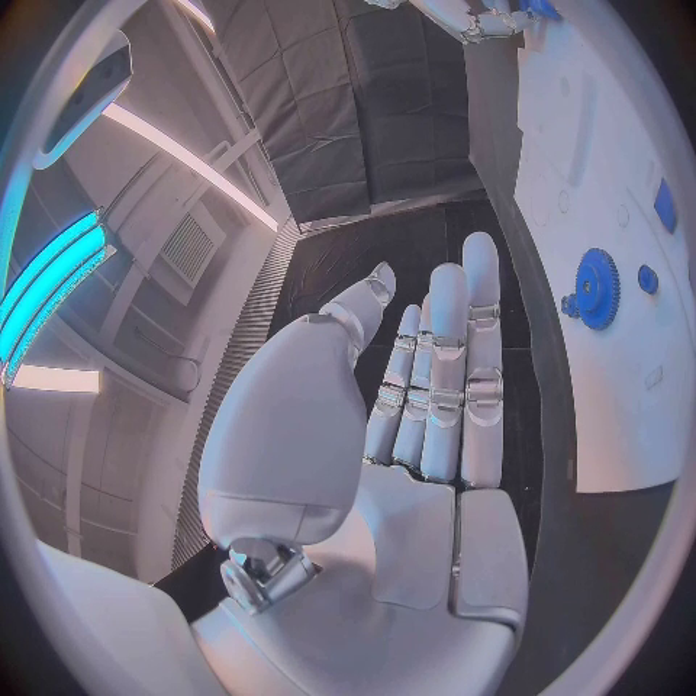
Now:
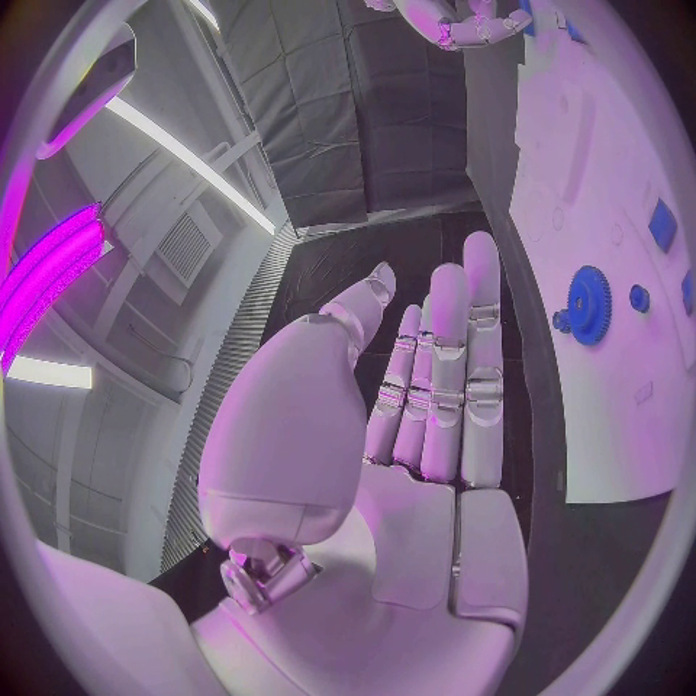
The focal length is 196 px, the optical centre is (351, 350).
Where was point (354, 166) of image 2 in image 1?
[355, 158]
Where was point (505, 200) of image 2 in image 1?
[509, 186]
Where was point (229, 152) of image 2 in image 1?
[230, 152]
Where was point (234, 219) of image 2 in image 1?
[236, 218]
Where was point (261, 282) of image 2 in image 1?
[266, 278]
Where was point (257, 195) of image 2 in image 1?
[259, 192]
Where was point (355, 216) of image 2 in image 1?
[358, 209]
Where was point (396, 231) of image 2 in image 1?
[400, 222]
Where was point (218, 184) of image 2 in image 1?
[219, 184]
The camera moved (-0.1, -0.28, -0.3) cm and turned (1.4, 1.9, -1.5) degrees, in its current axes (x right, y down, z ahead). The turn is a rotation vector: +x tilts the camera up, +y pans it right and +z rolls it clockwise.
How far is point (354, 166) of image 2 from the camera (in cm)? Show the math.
Match in image 1: (355, 158)
Lens distortion: too large to triangulate
Estimated depth ≈ 92.9 cm
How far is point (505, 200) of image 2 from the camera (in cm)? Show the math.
Match in image 1: (509, 186)
Lens distortion: too large to triangulate
Estimated depth ≈ 26.7 cm
